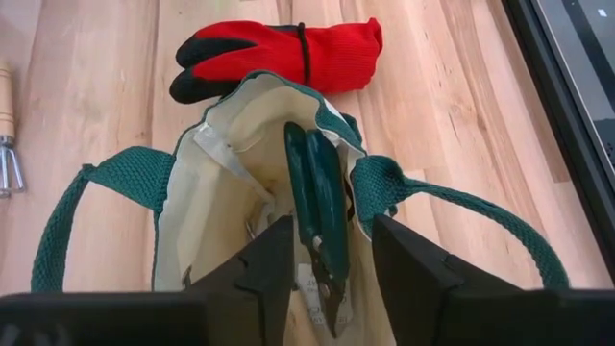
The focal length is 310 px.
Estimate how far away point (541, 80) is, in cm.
30.6
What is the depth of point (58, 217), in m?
0.141
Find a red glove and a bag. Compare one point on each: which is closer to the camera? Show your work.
Red glove: at (323, 58), depth: about 27.1 cm
Bag: at (212, 186), depth: about 16.4 cm
Comparison: 16.4 < 27.1
Answer: bag
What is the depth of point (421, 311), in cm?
7.0
